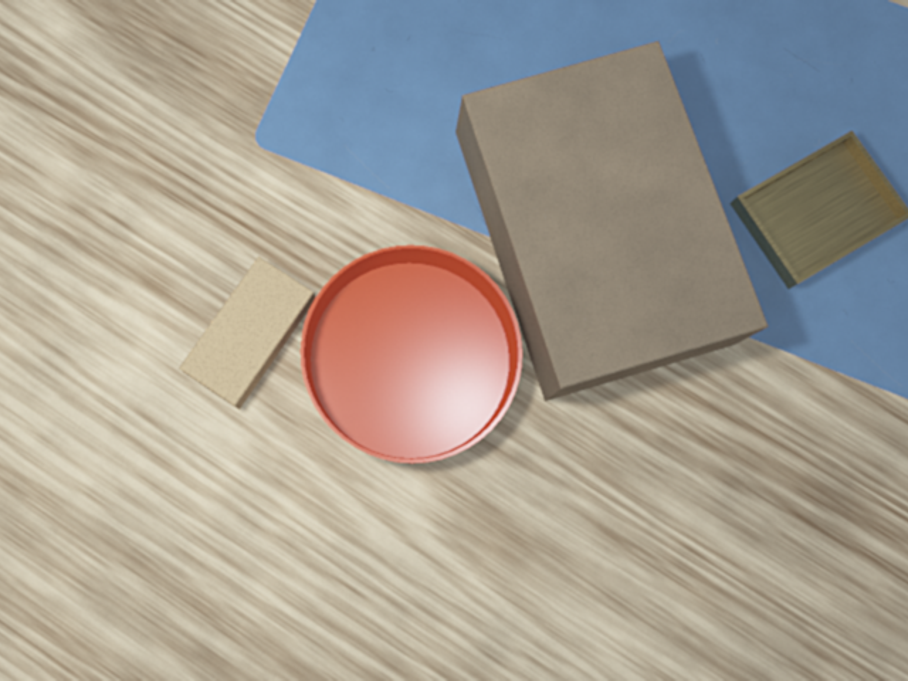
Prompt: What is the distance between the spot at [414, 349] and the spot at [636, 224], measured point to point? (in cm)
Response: 15.4

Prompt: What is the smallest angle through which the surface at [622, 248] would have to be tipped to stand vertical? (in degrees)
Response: 90

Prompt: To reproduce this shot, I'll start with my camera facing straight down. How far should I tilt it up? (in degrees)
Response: 12

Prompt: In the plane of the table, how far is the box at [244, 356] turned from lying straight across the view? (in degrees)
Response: 57

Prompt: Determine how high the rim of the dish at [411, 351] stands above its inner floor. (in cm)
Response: 2.6

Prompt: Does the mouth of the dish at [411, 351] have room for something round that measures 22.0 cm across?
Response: No

